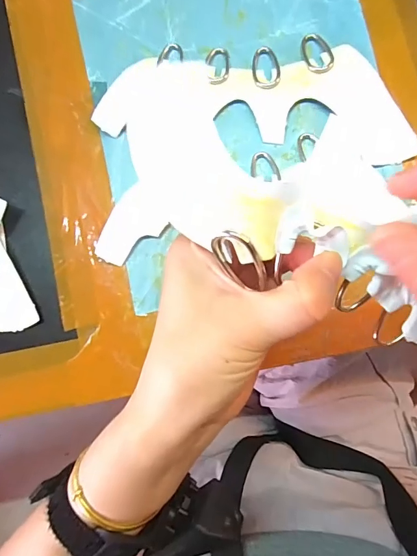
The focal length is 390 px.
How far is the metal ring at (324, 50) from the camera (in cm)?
28.3
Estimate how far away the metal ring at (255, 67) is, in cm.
28.4
